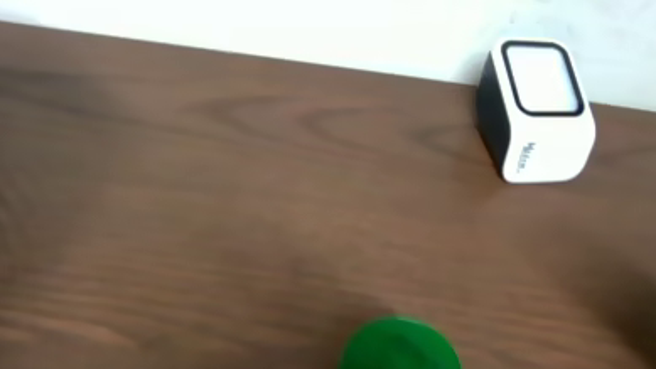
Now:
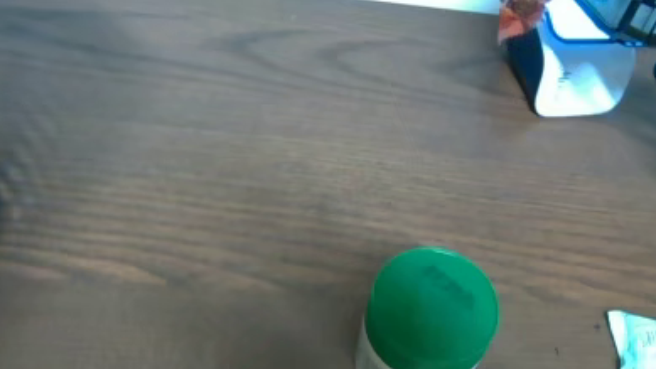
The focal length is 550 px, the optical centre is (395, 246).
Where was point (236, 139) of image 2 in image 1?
[214, 201]
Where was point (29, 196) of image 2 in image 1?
[3, 255]
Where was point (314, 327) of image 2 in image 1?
out of view
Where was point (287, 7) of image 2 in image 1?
[268, 74]
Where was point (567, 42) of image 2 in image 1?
[532, 115]
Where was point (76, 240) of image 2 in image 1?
[49, 300]
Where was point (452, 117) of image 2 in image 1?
[424, 182]
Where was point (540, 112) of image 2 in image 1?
[507, 178]
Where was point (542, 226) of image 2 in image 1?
[508, 290]
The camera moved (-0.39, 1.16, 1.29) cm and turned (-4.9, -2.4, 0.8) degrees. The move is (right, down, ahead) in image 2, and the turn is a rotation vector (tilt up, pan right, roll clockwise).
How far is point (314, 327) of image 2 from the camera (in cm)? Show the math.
Match in image 1: out of view, so can't triangulate
Estimated depth ≈ 34.4 cm
